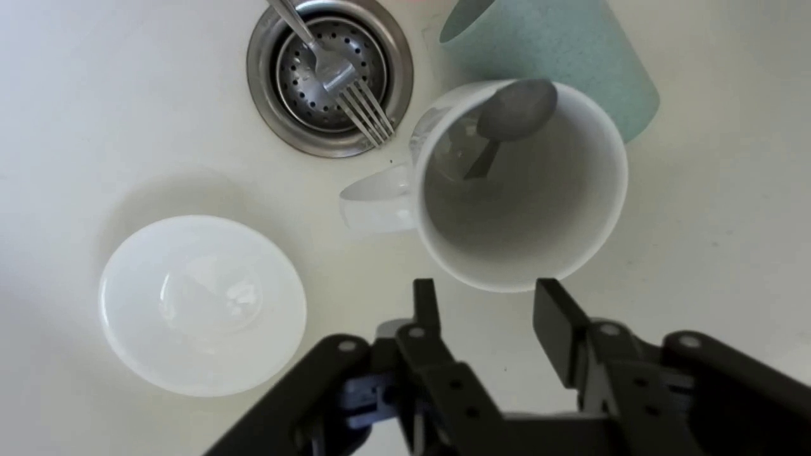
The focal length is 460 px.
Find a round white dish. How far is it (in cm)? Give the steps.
Location: (203, 310)
Opposite edges: (98, 306), (306, 306)
Size in pixels = 306 − 98 = 208 px
Physical size ≈ 14.2 cm
Depth = focal length × physical size ÷ size in pixels = 460 × 14.2 ÷ 208 = 31.4 cm
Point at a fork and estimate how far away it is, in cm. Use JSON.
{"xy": [336, 73], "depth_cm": 32.7}
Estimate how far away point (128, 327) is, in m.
0.34
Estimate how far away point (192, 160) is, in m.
0.33
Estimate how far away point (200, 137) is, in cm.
33.0
